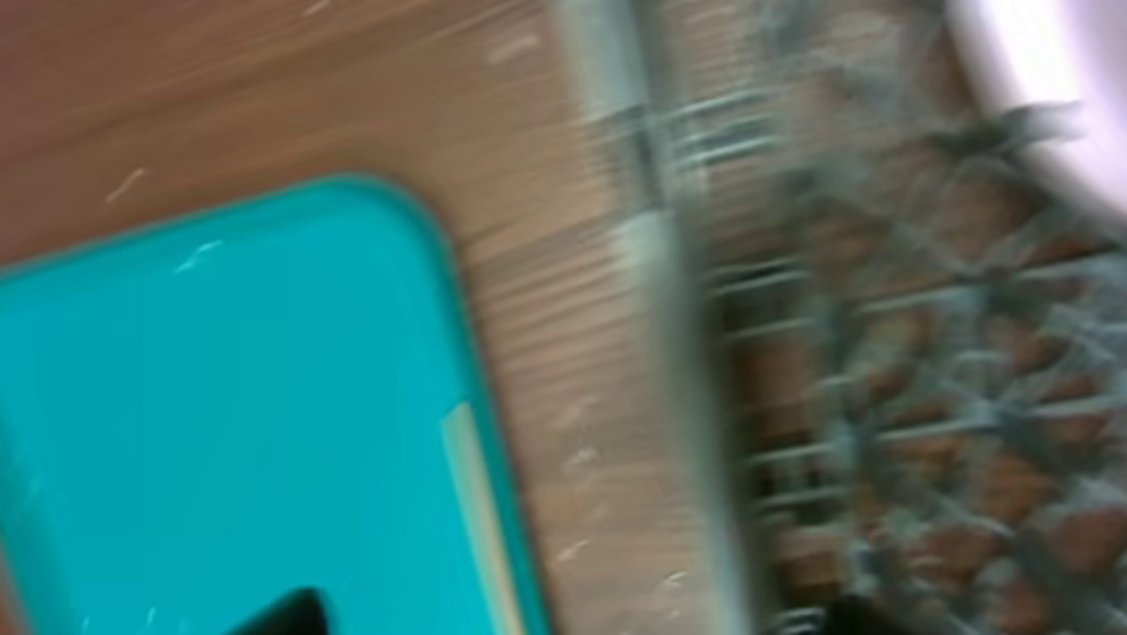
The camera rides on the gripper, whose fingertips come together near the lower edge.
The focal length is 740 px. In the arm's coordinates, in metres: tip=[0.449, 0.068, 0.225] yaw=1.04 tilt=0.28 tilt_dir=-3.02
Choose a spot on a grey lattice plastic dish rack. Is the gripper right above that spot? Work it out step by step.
Grey lattice plastic dish rack: at (973, 373)
Going straight down, the gripper lands at: (668, 337)
Error right in the image ≈ 0.118 m
Error up in the image ≈ -0.007 m
Image right, in the arm's axes = (cos(yaw), sin(yaw)) = (cos(1.04), sin(1.04)) = (0.506, 0.862)
Image up, in the arm's axes = (-sin(yaw), cos(yaw)) = (-0.862, 0.506)
Move = error right × image right + error up × image up = 0.118 × (0.506, 0.862) + (-0.007) × (-0.862, 0.506) = (0.066, 0.098) m
Target = tip + move = (0.449, 0.068) + (0.066, 0.098) = (0.515, 0.166) m
Distance to move = √(0.066² + 0.098²) = 0.118 m
Lined up (within 0.02 m)? 0.118 ≥ 0.02, so no
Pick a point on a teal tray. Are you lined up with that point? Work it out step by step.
Teal tray: at (227, 427)
Going straight down, the gripper lands at: (668, 337)
Error right in the image ≈ -0.226 m
Error up in the image ≈ -0.059 m
Image right, in the arm's axes = (cos(yaw), sin(yaw)) = (cos(1.04), sin(1.04)) = (0.506, 0.862)
Image up, in the arm's axes = (-sin(yaw), cos(yaw)) = (-0.862, 0.506)
Move = error right × image right + error up × image up = -0.226 × (0.506, 0.862) + (-0.059) × (-0.862, 0.506) = (-0.063, -0.225) m
Target = tip + move = (0.449, 0.068) + (-0.063, -0.225) = (0.386, -0.157) m
Distance to move = √((-0.063)² + (-0.225)²) = 0.234 m
Lined up (within 0.02 m)? 0.234 ≥ 0.02, so no
